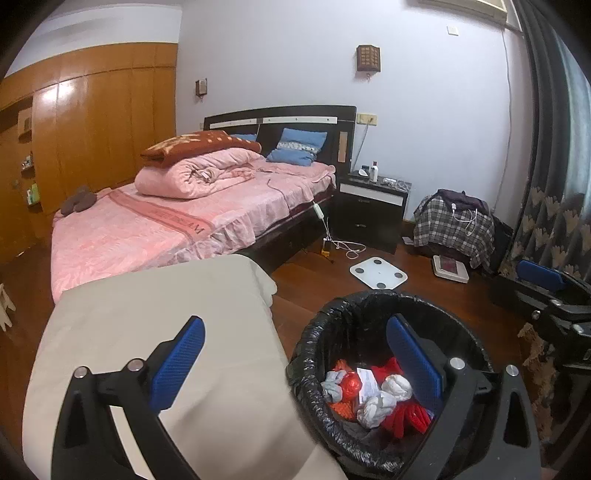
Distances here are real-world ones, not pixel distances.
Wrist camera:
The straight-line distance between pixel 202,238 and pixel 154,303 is forty-nine centimetres.
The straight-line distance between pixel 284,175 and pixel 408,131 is one hundred two centimetres.
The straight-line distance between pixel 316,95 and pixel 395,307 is one hundred ninety-one centimetres.
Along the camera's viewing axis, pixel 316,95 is one hundred sixty-three centimetres out.
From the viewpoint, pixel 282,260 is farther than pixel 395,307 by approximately ninety-nine centimetres.
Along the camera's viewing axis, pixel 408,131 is one hundred forty centimetres out.
